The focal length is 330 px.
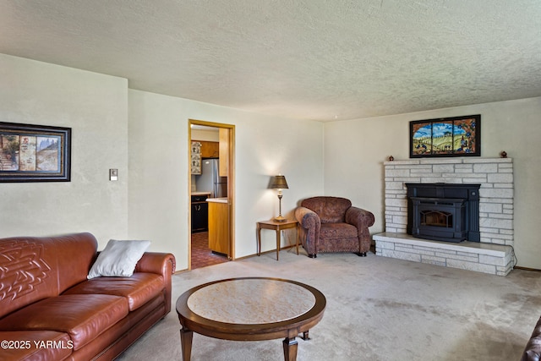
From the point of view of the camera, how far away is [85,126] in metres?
3.27

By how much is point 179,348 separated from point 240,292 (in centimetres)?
61

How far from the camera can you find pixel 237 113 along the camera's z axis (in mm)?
5219

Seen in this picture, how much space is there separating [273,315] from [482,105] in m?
4.67

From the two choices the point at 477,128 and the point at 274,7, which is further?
the point at 477,128

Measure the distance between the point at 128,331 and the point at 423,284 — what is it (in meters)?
3.26

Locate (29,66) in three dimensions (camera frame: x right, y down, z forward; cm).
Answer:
(-218, -103, 297)

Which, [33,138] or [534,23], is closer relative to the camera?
[534,23]

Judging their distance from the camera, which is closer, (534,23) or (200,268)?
(534,23)

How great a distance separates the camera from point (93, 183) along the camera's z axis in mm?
3332

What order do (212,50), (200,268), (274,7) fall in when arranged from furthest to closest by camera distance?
(200,268), (212,50), (274,7)

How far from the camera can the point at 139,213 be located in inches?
161

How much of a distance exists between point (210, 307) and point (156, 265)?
0.89 m

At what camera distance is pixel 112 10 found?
2.11 meters

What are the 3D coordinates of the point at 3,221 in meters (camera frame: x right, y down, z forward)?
(-2.30, 0.36, 2.83)

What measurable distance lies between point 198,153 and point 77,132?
4976 millimetres

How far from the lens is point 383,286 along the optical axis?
389 cm

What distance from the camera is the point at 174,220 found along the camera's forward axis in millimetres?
4449

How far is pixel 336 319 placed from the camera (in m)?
3.00

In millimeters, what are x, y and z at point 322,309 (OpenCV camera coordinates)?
(348, 866, 2199)

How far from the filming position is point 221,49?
2770mm

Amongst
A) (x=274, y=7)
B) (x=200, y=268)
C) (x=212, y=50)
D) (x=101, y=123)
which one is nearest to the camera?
(x=274, y=7)

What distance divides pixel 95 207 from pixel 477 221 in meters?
5.16
